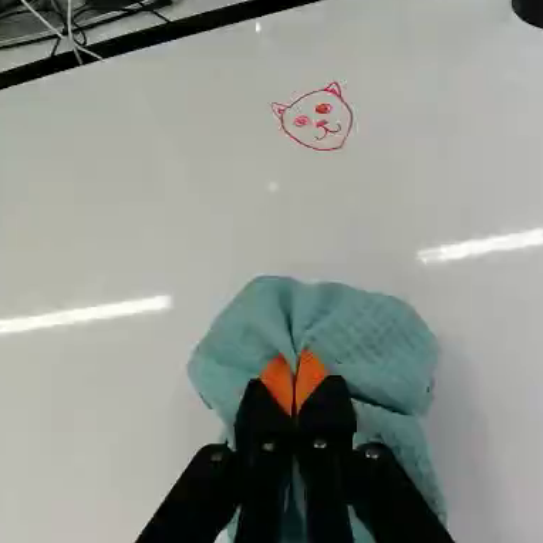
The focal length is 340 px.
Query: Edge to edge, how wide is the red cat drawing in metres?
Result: 0.073 metres
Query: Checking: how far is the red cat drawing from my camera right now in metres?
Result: 0.357 metres
